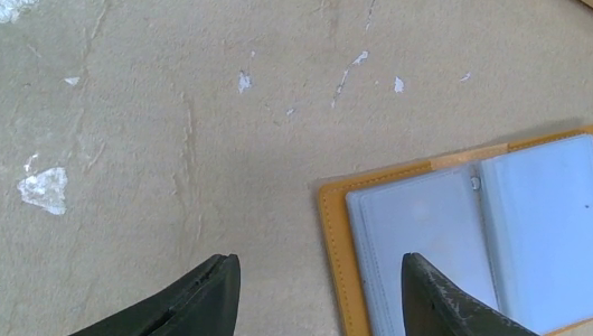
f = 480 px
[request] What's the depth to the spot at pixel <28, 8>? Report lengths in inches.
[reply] 7.3 inches
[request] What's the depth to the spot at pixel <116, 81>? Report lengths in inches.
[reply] 7.6 inches
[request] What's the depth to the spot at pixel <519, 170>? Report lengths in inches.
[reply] 8.7 inches
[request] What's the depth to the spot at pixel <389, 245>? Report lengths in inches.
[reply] 8.1 inches
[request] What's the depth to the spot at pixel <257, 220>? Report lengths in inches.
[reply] 8.1 inches
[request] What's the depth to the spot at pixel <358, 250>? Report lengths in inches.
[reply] 8.1 inches
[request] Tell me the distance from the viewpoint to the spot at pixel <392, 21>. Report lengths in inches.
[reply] 8.7 inches
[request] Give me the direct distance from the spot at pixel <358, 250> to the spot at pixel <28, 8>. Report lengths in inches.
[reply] 6.2 inches
